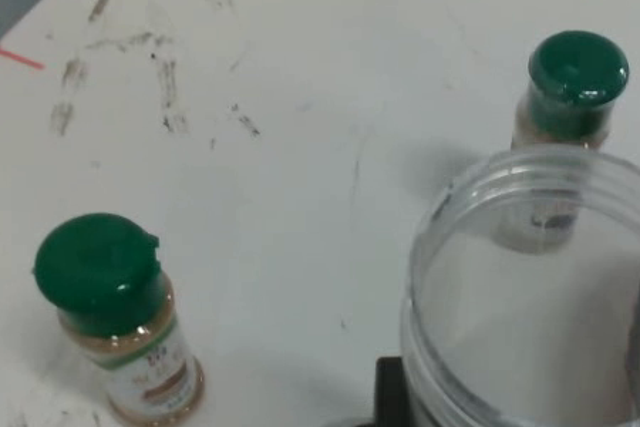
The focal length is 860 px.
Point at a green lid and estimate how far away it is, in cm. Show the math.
Pixel: (96, 262)
Edges: (91, 214), (105, 337)
Span in pixels = sqrt((105 - 91)**2 + (337 - 214)**2) = 124 px
Physical span ~ 4.0 cm
Depth = focal length * physical span / span in pixels = 860 * 4.0 / 124 = 27.7 cm
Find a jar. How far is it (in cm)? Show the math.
Pixel: (108, 288)
Edges: (79, 347), (172, 291)
Span in pixels = sqrt((172 - 79)**2 + (347 - 291)**2) = 109 px
Physical span ~ 3.5 cm
Depth = focal length * physical span / span in pixels = 860 * 3.5 / 109 = 27.6 cm
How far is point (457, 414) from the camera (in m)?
0.159
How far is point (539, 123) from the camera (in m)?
0.330
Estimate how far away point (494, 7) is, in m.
0.487
